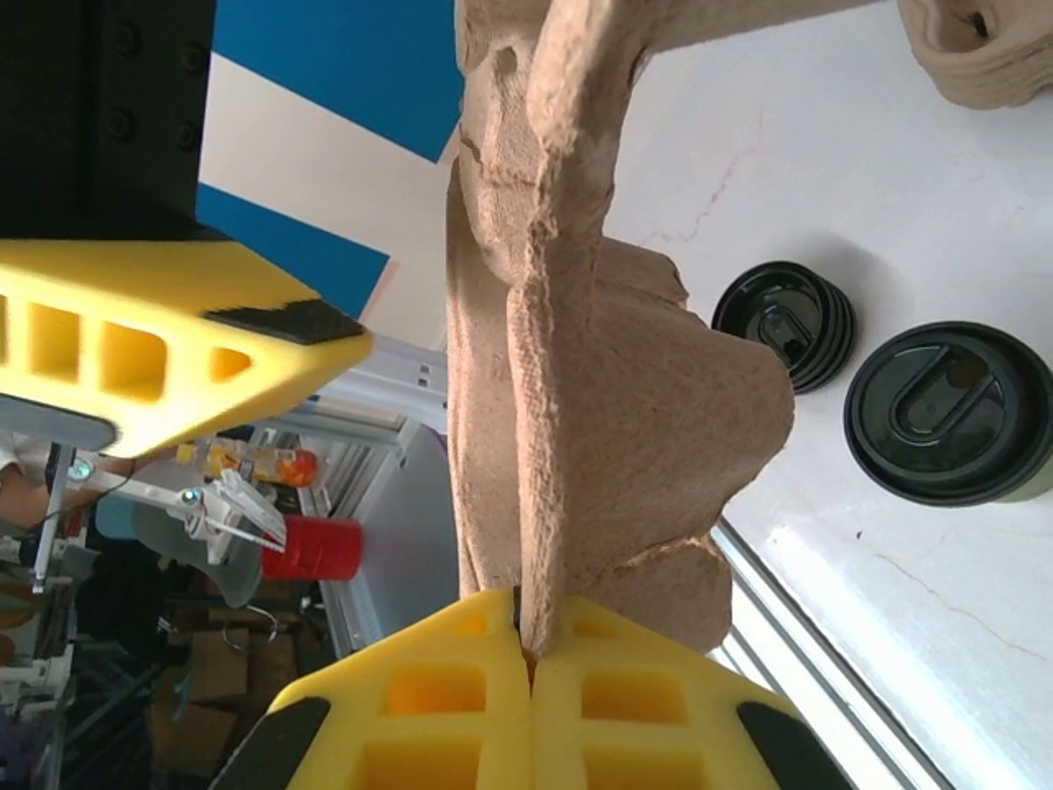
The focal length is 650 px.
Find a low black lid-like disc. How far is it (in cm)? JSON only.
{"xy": [787, 321], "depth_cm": 45.3}
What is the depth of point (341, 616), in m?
0.963
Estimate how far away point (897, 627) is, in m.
0.395
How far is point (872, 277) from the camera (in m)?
0.454
